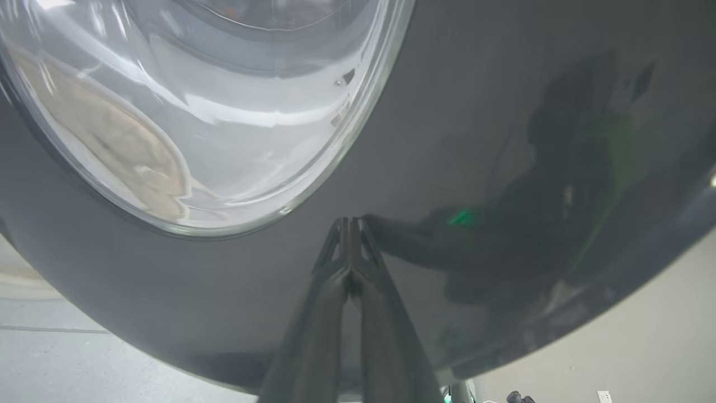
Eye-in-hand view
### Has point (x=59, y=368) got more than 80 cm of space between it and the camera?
No.

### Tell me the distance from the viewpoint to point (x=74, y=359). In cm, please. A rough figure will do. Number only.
40

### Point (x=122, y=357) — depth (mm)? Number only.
465

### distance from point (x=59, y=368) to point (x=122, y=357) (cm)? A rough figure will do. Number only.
9

